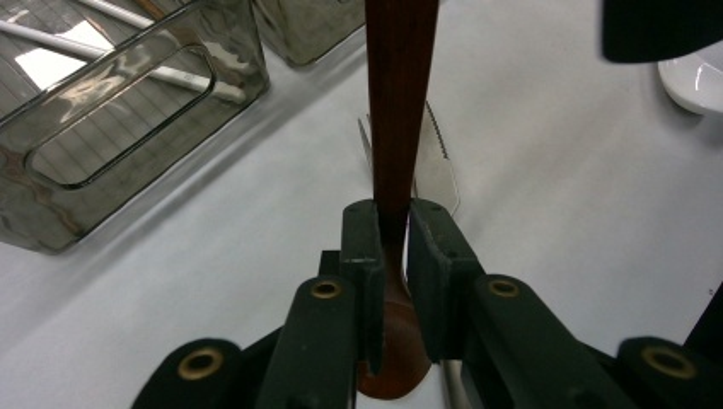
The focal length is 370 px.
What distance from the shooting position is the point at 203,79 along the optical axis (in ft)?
0.70

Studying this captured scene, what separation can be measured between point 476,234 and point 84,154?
21.9 cm

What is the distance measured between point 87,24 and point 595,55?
1.097ft

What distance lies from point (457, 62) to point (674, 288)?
177mm

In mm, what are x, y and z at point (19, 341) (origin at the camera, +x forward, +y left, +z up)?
(168, 156, -63)

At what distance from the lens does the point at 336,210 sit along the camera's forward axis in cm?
20.0

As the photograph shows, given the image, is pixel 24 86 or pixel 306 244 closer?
pixel 306 244

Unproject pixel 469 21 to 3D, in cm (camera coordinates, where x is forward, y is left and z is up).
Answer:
(25.5, -7.5, 12.7)

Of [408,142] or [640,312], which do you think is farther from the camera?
[640,312]

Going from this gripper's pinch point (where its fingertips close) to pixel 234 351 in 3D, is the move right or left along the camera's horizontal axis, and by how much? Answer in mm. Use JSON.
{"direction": "left", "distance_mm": 30}

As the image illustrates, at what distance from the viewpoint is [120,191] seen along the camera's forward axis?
18.3 centimetres

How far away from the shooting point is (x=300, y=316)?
0.06 m

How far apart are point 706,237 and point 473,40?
18.0cm

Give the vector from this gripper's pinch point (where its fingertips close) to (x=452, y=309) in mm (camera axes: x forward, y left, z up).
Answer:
(-41, -8, -13)

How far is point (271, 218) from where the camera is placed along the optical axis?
19.6 centimetres

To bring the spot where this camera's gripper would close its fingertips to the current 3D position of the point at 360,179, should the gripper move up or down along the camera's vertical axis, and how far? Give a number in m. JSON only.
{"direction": "up", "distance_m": 0.022}

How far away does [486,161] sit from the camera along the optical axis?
215 mm

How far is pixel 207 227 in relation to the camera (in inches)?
7.58

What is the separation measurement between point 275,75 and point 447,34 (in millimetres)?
118

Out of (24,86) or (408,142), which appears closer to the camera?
(408,142)

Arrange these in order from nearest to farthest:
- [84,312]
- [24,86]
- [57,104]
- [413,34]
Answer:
[413,34]
[57,104]
[84,312]
[24,86]

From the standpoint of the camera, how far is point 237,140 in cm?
21.2

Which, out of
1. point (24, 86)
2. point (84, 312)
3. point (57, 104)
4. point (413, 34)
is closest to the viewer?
point (413, 34)

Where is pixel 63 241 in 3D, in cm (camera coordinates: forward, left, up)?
(17.7, 14.4, -1.7)

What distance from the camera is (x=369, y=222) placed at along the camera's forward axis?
0.09m

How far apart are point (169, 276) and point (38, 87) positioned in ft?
0.47

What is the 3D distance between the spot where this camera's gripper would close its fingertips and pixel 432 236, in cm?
3.3
